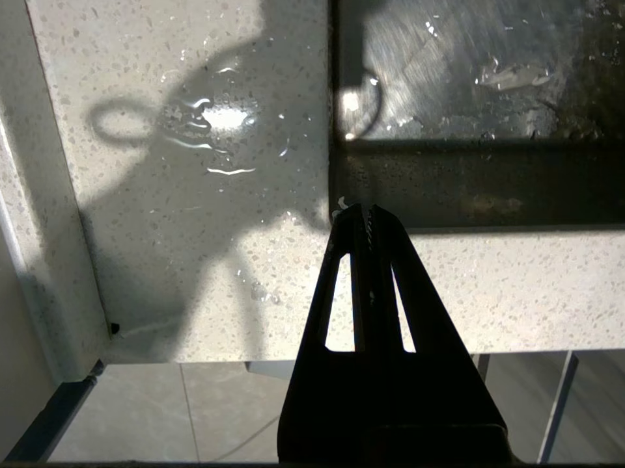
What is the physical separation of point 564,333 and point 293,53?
285 mm

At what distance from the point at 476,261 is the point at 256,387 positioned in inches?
57.98

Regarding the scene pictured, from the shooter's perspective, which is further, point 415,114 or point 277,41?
point 415,114

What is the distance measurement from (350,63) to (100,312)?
342 mm

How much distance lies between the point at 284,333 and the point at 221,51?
0.646 ft

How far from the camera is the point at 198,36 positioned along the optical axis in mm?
238

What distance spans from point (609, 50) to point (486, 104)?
145mm

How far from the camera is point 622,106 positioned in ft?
1.55

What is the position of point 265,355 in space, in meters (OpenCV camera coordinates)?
(-0.036, 0.094, 0.326)

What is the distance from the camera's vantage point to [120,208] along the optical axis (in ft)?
0.91

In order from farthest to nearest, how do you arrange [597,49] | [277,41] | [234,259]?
[597,49], [234,259], [277,41]

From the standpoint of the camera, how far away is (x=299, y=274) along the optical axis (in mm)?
299

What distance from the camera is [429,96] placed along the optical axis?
46.8 centimetres

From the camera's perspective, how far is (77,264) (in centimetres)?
27.3

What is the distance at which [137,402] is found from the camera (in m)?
1.65

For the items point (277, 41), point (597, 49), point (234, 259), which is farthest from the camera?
point (597, 49)

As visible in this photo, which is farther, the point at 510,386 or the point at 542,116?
the point at 510,386

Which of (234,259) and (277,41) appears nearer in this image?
(277,41)

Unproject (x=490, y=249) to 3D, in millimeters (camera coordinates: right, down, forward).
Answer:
(125, 11, 289)

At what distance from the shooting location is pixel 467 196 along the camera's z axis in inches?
13.36

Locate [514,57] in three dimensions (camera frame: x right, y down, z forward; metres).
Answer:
(0.223, -0.195, 0.456)

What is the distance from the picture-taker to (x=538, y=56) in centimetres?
45.6
